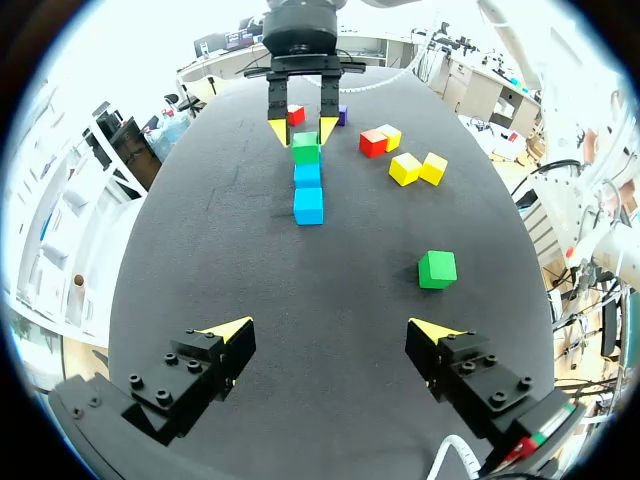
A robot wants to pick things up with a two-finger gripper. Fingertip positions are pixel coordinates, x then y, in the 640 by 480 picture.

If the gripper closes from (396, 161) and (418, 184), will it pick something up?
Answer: Yes

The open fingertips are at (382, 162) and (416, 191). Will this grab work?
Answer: Yes

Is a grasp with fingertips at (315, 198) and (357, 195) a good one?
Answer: No

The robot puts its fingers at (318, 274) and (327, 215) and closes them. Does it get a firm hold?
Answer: No

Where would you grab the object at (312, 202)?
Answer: [[289, 211], [332, 210]]

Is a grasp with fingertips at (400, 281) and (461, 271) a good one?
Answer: Yes

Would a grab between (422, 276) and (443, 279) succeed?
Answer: No

